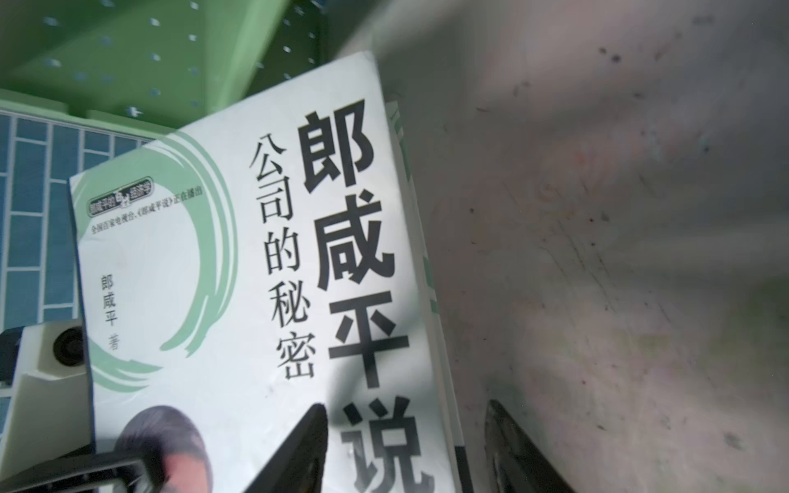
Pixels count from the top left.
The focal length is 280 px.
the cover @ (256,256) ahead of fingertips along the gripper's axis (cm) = 4.1
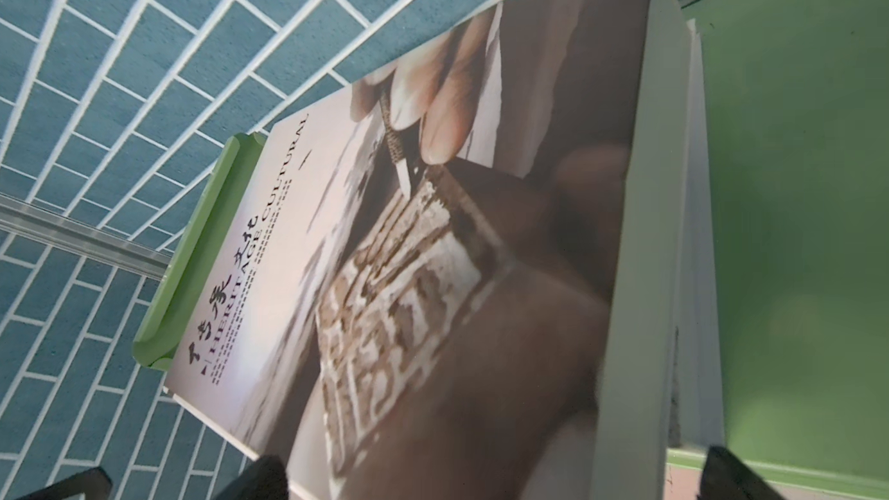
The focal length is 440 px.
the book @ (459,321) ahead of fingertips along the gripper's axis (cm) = 3.3
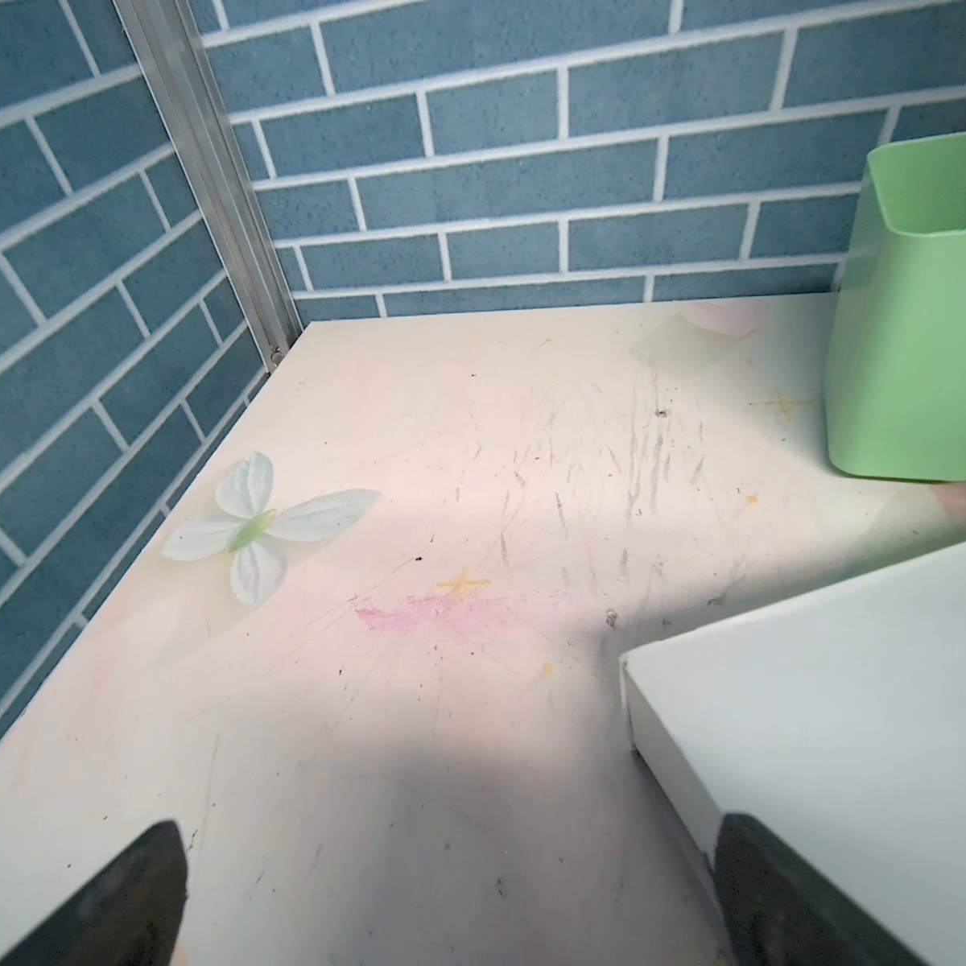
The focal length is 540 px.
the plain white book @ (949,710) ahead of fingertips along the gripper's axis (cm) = 4.1
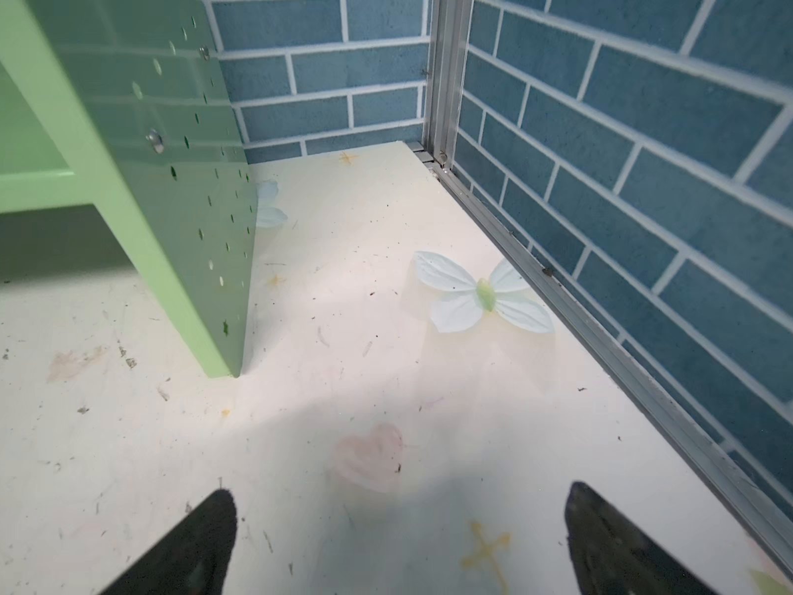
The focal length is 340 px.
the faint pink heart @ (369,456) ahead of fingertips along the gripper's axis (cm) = 6.4
